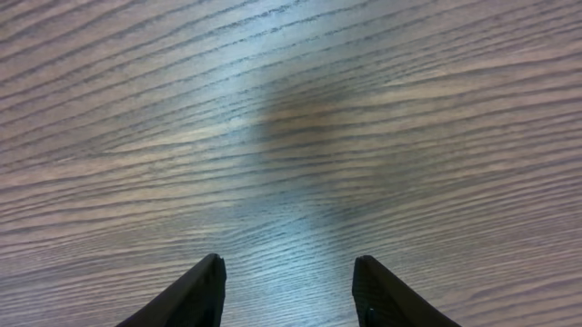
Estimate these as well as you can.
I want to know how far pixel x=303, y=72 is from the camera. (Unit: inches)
Approx. 6.9 in

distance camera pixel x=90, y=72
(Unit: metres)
Approx. 0.175 m

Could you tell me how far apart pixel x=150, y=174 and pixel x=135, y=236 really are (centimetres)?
Approx. 4.9 cm

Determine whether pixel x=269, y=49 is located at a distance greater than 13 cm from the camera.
Yes

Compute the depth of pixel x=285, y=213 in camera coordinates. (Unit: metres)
Approx. 0.202 m

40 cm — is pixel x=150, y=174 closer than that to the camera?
Yes

